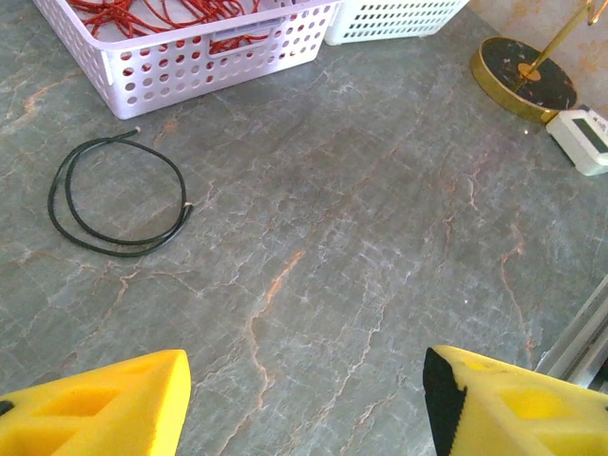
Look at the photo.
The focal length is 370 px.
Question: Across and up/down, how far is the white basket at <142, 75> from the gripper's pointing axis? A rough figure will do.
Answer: Left: 13 cm and up: 5 cm

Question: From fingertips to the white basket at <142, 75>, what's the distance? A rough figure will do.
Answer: Approximately 29 cm

